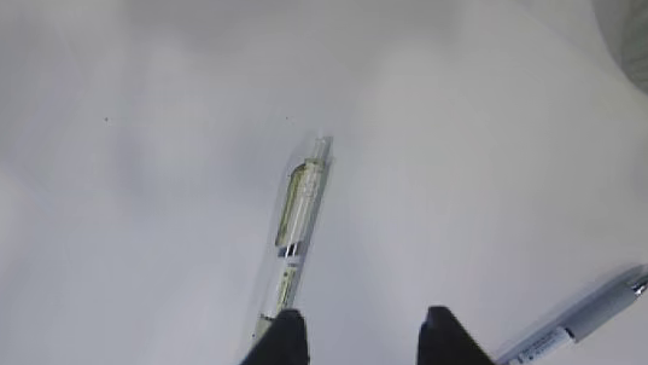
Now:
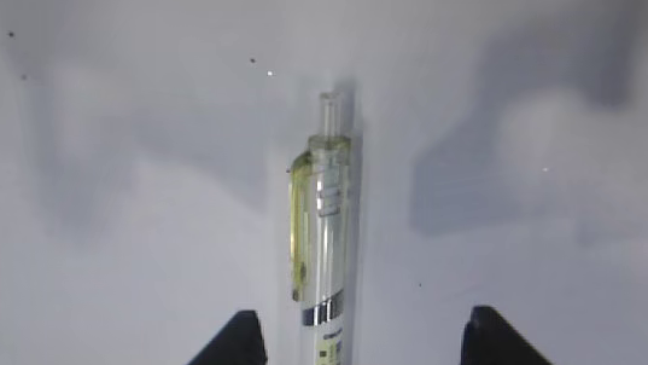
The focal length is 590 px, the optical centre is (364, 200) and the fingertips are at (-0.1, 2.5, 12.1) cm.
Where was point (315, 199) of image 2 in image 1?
[302, 187]
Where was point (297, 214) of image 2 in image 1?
[289, 198]
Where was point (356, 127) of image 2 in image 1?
[329, 158]
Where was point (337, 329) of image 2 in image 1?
[296, 262]
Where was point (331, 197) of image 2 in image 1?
[310, 187]
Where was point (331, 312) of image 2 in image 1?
[295, 251]
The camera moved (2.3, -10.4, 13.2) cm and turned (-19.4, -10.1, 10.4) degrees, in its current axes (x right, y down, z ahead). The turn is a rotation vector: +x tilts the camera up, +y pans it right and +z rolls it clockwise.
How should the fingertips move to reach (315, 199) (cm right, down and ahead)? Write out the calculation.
In image 1: (302, 187)
Lens distortion: small
Corrected for the turn = (302, 187) rotated by (19.4, 10.1, -10.4) degrees = (386, -19)
Disparity in y = -19 - 199 = -218 px
Pixels from centre = -19 - 200 = -219 px
Depth = (focal length * move down - pixels from centre * move ahead) / disparity = (590 * (-10.4) - (-219) * 13.2) / (-218) = (-6136 - (-2890.8)) / (-218) = -3245.2 / (-218) = 14.9 cm
Right of the camera = (x - centre x) * depth / focal length = (315 - 364) * 14.9 / 590 = -1.2 cm
Down from the camera = (y - centre y) * depth / focal length = (199 - 200) * 14.9 / 590 = 0.0 cm
Offset = (right, down, depth) - fingertips = (-1.2, 0.0, 14.9) - (-0.1, 2.5, 12.1) = (-1.1, -2.5, 2.8) cm
Between the fingers? no
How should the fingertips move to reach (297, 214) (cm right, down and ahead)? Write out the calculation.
In image 1: (289, 198)
Lens distortion: small
Corrected for the turn = (289, 198) rotated by (19.4, 10.1, -10.4) degrees = (375, -4)
Disparity in y = -4 - 214 = -218 px
Pixels from centre = -4 - 200 = -204 px
Depth = (focal length * move down - pixels from centre * move ahead) / disparity = (590 * (-10.4) - (-204) * 13.2) / (-218) = (-6136 - (-2692.8)) / (-218) = -3443.2 / (-218) = 15.8 cm
Right of the camera = (x - centre x) * depth / focal length = (297 - 364) * 15.8 / 590 = -1.8 cm
Down from the camera = (y - centre y) * depth / focal length = (214 - 200) * 15.8 / 590 = 0.4 cm
Offset = (right, down, depth) - fingertips = (-1.8, 0.4, 15.8) - (-0.1, 2.5, 12.1) = (-1.7, -2.1, 3.7) cm
Between the fingers? no
